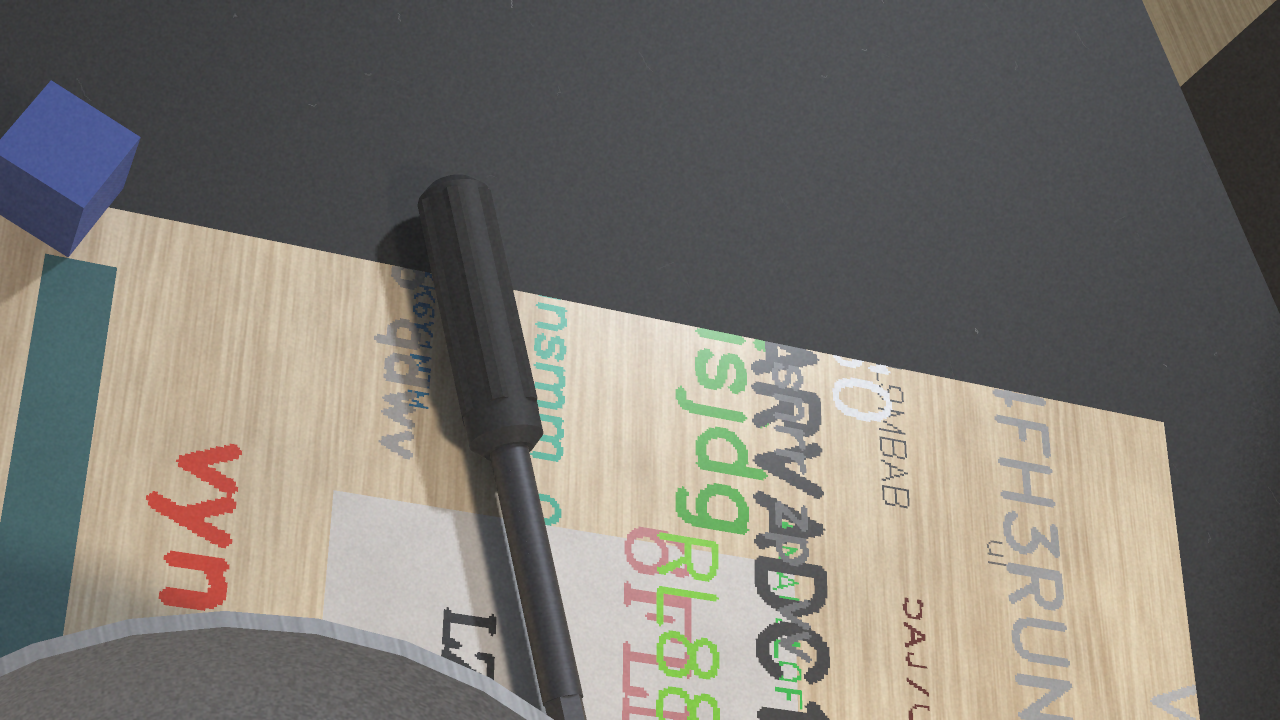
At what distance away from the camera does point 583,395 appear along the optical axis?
50.2 centimetres

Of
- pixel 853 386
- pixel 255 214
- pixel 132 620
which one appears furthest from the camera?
pixel 853 386

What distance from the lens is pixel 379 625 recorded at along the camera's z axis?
45.5 centimetres

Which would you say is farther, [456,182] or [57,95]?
[456,182]

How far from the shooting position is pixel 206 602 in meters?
0.44

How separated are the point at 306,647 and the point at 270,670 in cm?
1.1

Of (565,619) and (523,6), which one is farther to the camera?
(523,6)

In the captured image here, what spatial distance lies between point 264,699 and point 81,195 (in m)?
0.13

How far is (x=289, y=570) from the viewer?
1.485ft

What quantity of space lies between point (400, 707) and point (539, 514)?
8.7 centimetres

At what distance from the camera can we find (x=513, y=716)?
380 mm

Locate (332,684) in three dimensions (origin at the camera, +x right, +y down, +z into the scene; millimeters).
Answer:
(-58, 61, 385)

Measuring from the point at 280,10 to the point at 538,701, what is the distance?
0.19 metres

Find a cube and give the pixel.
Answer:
(62,167)

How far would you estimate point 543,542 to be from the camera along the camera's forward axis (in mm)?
464

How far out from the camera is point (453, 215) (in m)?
0.49

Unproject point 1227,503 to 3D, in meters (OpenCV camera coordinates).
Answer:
(0.163, 0.040, 0.567)

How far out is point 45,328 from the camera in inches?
17.93
